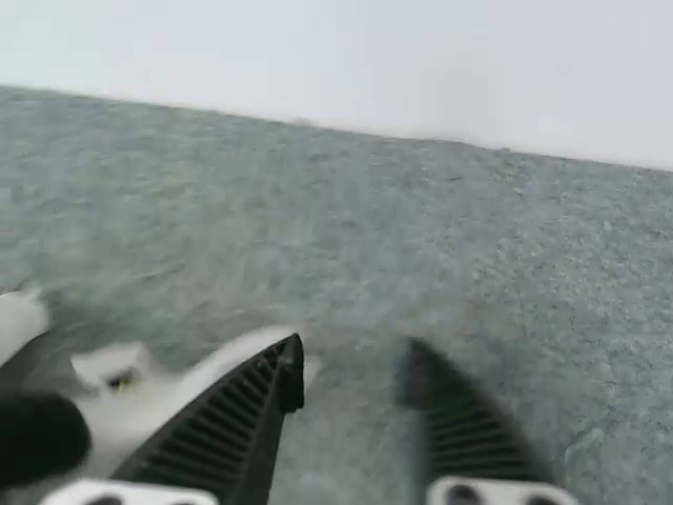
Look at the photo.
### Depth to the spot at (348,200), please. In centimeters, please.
34.4 cm

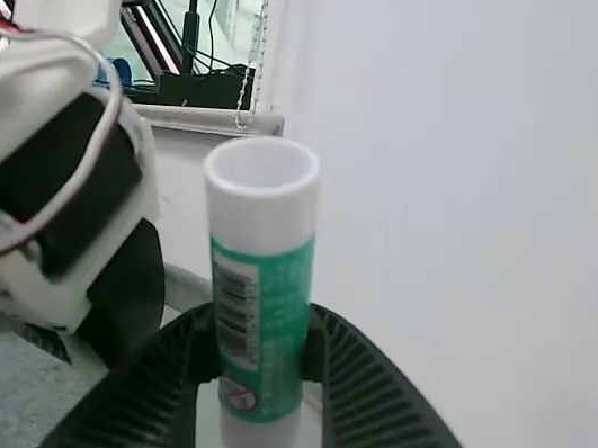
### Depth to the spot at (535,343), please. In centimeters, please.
39.0 cm

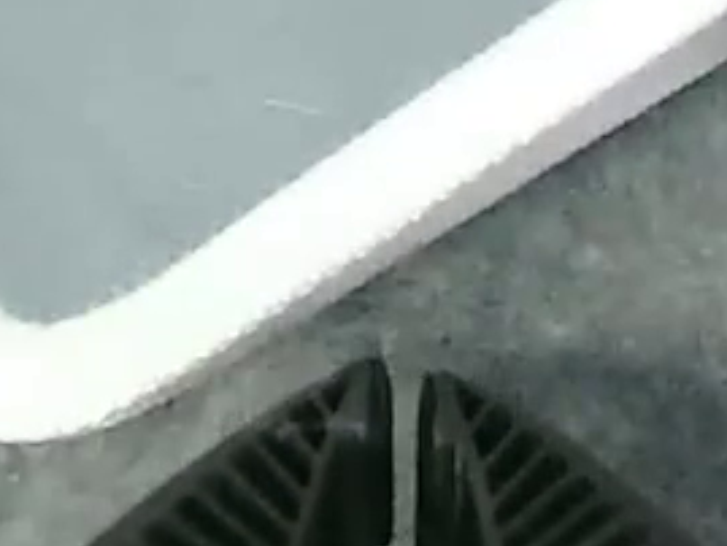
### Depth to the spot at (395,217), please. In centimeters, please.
13.4 cm

